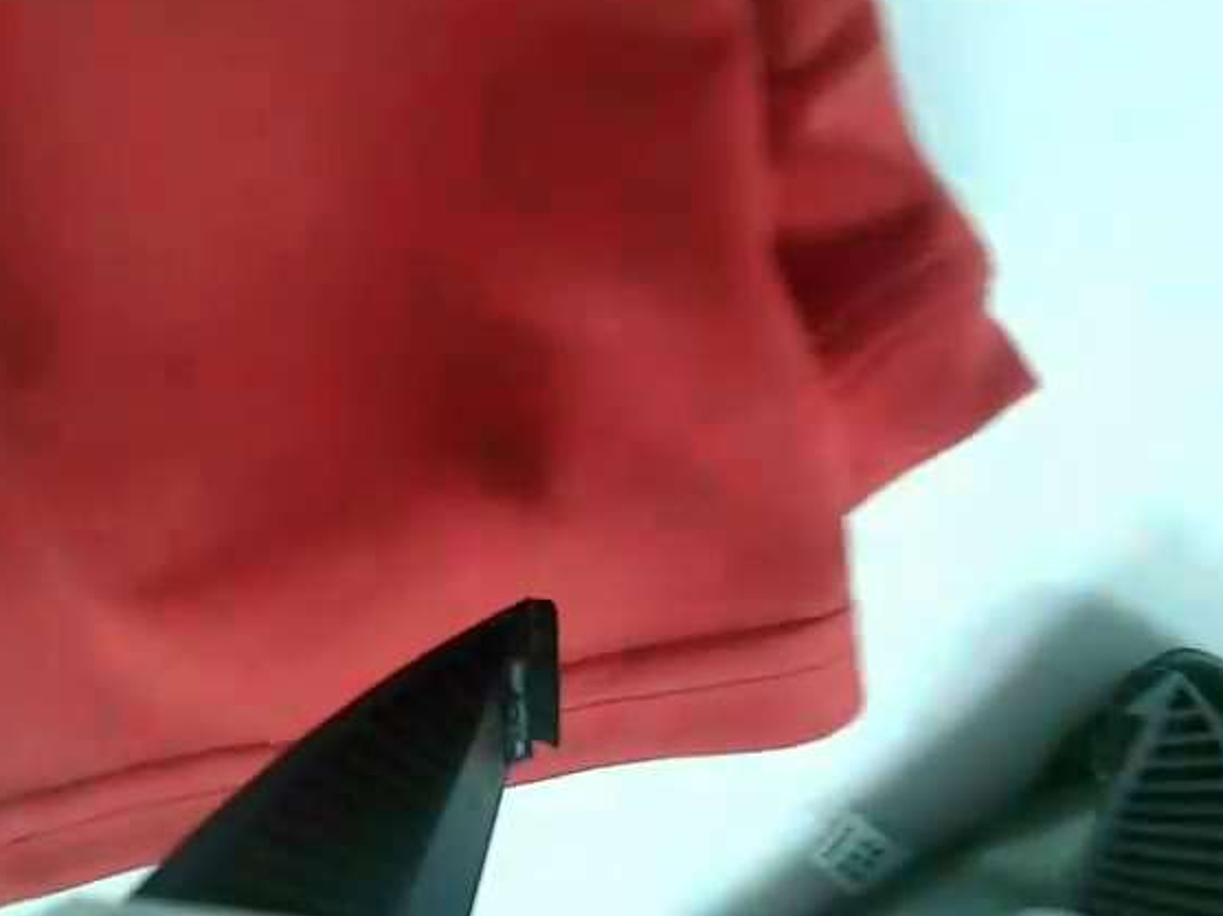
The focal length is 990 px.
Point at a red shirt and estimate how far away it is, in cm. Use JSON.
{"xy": [345, 308], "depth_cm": 14.2}
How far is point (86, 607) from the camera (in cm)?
14.5
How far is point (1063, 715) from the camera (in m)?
0.193
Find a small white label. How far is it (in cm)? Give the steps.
Location: (857, 855)
Edge pixels: (825, 832), (885, 875)
Size in pixels = √((885 - 825)² + (875 - 832)²) = 74 px
Actual size ≈ 1.5 cm
Depth = focal length · actual size / size in pixels = 990 · 1.5 / 74 = 20.1 cm
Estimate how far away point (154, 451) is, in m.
0.143
